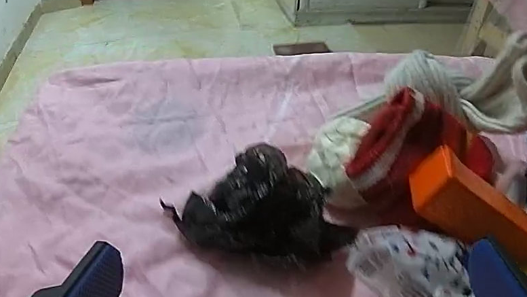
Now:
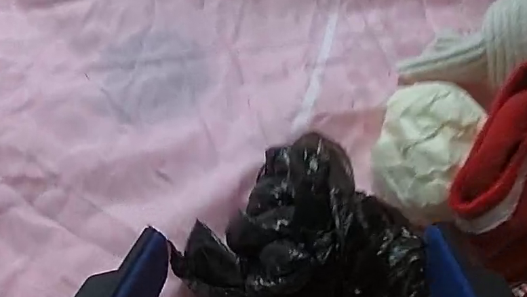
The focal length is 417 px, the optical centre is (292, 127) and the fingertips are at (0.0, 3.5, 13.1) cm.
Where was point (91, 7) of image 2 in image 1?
[124, 86]
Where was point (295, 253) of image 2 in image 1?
[246, 193]
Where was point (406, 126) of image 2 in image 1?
[324, 141]
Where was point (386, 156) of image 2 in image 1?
[314, 162]
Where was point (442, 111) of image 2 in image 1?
[346, 129]
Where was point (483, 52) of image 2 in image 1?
[382, 99]
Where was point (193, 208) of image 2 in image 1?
[189, 191]
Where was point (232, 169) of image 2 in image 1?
[216, 174]
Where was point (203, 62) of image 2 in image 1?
[199, 120]
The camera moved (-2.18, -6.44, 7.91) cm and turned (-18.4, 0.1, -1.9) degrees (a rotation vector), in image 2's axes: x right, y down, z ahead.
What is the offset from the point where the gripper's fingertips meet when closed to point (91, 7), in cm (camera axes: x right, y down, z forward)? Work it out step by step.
Same point in image 1: (124, 86)
Lens distortion: too large to triangulate
Estimated depth ≈ 19.1 cm
Right of the camera ≈ -10.3 cm
Down from the camera ≈ -6.1 cm
From the fingertips = (right, down, depth) − fingertips = (-10.3, -6.1, 19.1) − (0.0, 3.5, 13.1) = (-10.3, -9.6, 6.0) cm
Would closing now pinch that exact spot? no
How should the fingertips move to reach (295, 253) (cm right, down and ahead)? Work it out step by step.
Same point in image 1: (246, 193)
Lens distortion: small
Without the rotation = (246, 193) rotated by (18.4, -0.1, 1.9) degrees = (245, 56)
Parallax in y = 56 − 253 = -197 px
Pixels from centre = 56 − 127 = -71 px
Depth = (focal length × move down − pixels from centre × move ahead) ÷ parallax = (417 × (-6.44) − (-71) × 7.91) ÷ (-197) = (-2685.48 − (-561.61)) ÷ (-197) = -2123.87 ÷ (-197) = 10.8 cm
Right of the camera = (x − centre x) × depth ÷ focal length = (295 − 292) × 10.8 ÷ 417 = 0.1 cm
Down from the camera = (y − centre y) × depth ÷ focal length = (253 − 127) × 10.8 ÷ 417 = 3.3 cm
From the fingertips = (right, down, depth) − fingertips = (0.1, 3.3, 10.8) − (0.0, 3.5, 13.1) = (0.1, -0.2, -2.3) cm
Would closing now pinch that exact spot? yes
